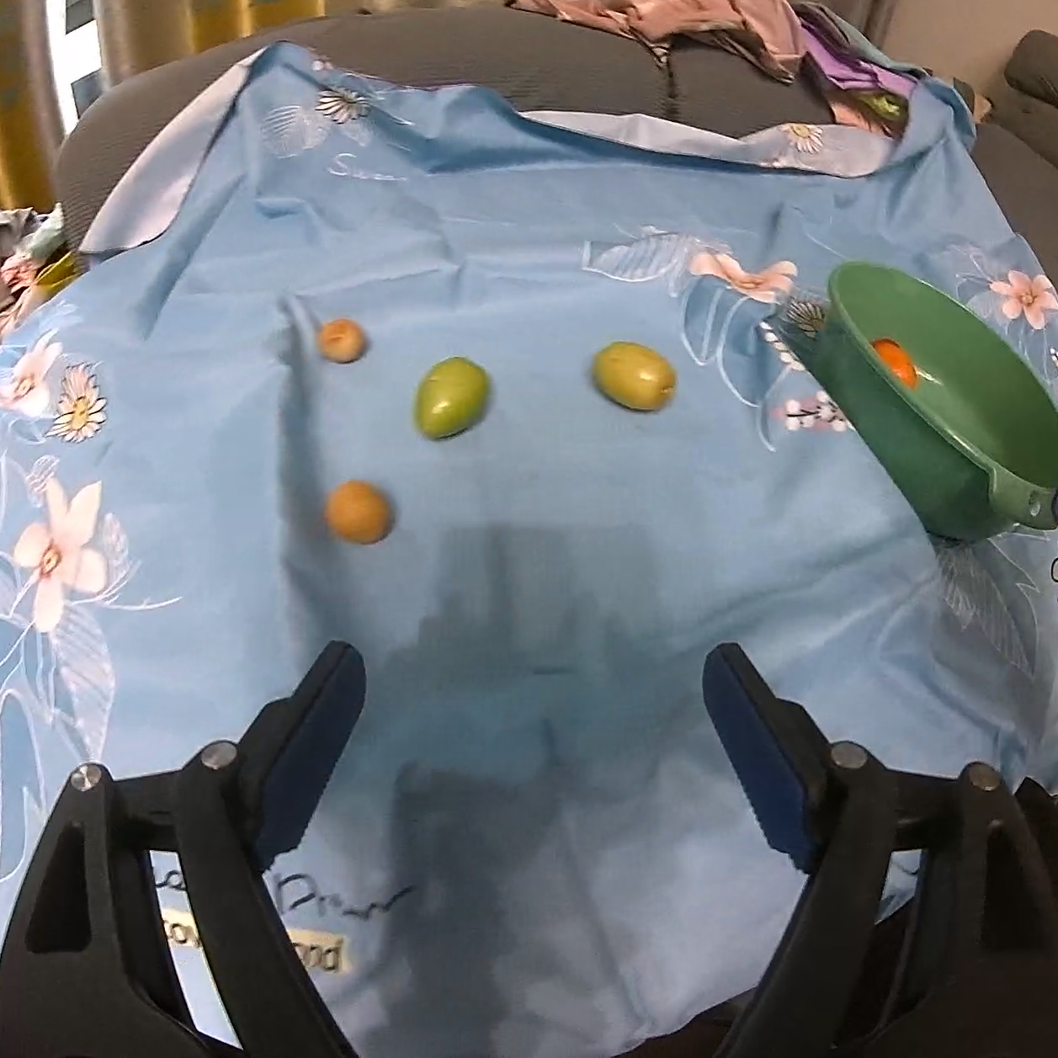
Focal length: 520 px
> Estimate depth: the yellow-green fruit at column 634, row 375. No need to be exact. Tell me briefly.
251 millimetres.
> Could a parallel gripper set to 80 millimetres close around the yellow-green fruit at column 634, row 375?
Yep
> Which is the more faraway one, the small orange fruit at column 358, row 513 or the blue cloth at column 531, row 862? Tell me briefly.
It would be the small orange fruit.
